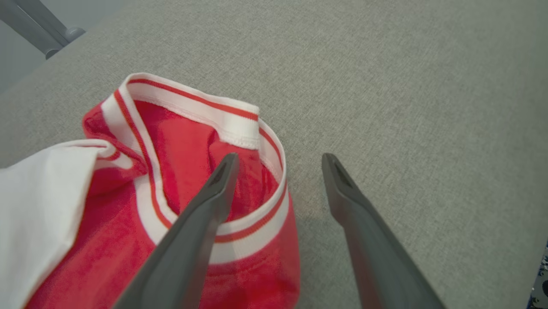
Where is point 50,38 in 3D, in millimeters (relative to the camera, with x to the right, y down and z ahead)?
(-213, -105, 184)

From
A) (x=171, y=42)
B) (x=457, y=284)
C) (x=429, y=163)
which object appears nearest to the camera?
(x=457, y=284)

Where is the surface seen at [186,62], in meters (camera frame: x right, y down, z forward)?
(-0.069, -0.067, 0.162)

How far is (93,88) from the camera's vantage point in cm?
15.2

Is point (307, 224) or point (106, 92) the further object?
point (106, 92)

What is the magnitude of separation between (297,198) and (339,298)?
0.184ft

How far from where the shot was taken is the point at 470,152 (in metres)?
0.142

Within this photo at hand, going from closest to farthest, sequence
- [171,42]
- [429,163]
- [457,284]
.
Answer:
[457,284]
[429,163]
[171,42]

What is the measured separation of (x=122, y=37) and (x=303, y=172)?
189 millimetres

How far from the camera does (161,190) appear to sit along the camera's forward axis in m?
0.119

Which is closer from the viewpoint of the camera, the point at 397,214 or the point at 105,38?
the point at 397,214

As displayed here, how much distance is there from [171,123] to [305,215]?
101 mm

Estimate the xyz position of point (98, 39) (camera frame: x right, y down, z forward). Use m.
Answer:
(-0.151, -0.095, 0.172)

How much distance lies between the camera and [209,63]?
16.3 centimetres

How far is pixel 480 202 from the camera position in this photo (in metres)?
0.130

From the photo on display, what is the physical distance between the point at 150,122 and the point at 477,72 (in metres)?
0.257

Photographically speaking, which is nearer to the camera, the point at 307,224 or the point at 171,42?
the point at 307,224

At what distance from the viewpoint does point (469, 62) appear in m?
0.172

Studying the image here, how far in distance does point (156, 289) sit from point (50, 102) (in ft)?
0.598

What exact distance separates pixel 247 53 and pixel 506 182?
209 millimetres

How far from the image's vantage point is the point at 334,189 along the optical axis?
8.7 centimetres

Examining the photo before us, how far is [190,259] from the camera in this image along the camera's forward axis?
6.0cm

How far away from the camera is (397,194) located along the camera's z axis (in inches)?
5.10
